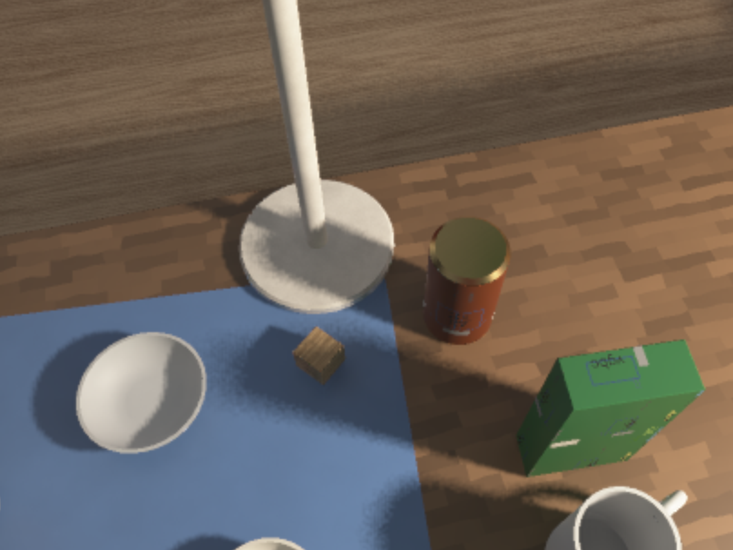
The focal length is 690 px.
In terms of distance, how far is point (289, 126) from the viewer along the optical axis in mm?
537

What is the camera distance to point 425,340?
650 millimetres

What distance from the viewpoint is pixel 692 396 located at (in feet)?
1.471

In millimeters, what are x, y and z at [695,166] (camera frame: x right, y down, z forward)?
(365, -120, 745)

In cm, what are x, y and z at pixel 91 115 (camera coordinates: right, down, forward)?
(-74.8, -43.8, 194.8)

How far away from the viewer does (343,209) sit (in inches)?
27.91

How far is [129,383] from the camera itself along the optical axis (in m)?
0.632

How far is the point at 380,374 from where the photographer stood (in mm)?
633

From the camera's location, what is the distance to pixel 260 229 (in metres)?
0.699

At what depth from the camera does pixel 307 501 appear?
1.901 ft

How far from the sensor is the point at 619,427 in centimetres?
48.8

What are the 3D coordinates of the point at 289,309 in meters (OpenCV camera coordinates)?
(-0.071, 0.033, 0.664)
